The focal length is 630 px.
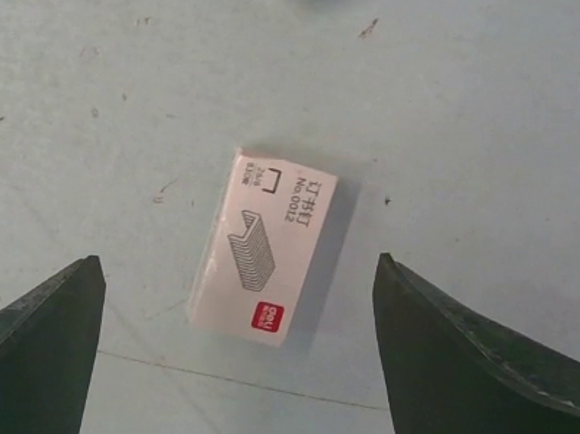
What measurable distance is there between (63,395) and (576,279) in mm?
163

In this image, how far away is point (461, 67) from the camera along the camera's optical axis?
7.71 inches

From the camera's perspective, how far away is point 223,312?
0.184 m

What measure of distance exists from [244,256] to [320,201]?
2.7cm

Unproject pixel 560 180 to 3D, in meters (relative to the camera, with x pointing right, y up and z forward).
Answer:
(0.084, 0.011, 0.202)

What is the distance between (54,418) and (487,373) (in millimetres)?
73

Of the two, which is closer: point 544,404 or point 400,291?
point 544,404

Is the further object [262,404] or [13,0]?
[262,404]

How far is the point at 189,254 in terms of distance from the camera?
7.93 inches

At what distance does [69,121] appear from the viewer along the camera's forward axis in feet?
0.635

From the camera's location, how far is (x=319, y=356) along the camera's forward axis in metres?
0.208

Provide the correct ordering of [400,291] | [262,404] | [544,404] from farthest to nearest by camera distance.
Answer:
[262,404] → [400,291] → [544,404]

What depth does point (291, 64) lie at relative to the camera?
194 millimetres

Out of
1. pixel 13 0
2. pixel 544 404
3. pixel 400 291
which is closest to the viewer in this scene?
pixel 544 404

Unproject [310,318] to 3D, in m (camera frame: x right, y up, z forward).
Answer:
(0.006, -0.033, 0.206)

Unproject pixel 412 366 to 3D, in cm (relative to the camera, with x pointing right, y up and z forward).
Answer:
(2.2, -2.8, 11.9)

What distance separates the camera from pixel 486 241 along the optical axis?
20.4 cm

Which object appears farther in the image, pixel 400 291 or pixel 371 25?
pixel 371 25

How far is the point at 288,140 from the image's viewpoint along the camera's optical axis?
19.7 centimetres

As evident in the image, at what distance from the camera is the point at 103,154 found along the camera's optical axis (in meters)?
0.195

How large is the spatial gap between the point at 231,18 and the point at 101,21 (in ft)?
0.134

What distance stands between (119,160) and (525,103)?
0.128 metres

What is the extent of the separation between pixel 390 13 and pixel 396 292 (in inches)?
3.94
